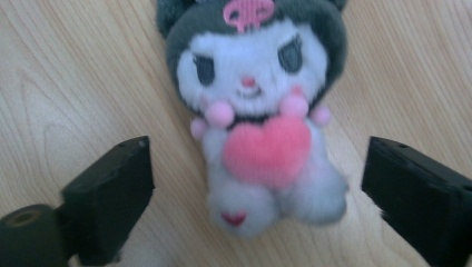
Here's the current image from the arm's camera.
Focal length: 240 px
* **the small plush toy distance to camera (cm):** 9
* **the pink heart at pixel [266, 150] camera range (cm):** 8
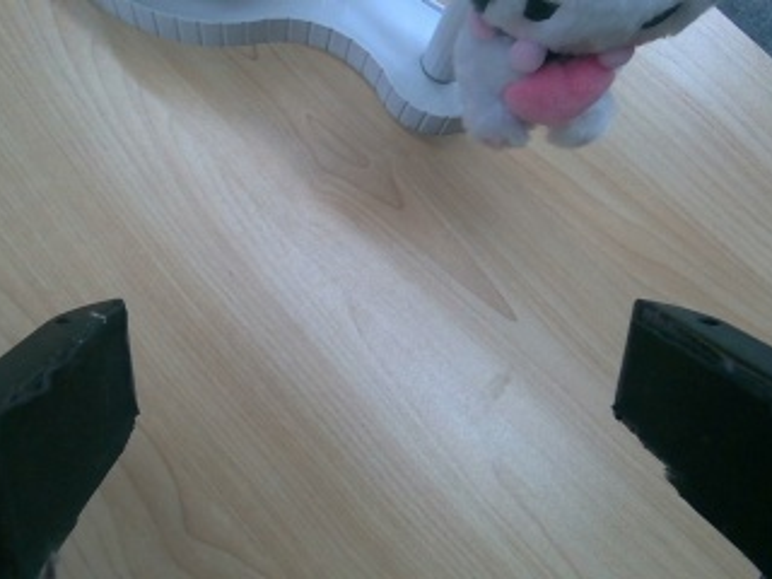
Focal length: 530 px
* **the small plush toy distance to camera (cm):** 16
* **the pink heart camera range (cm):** 17
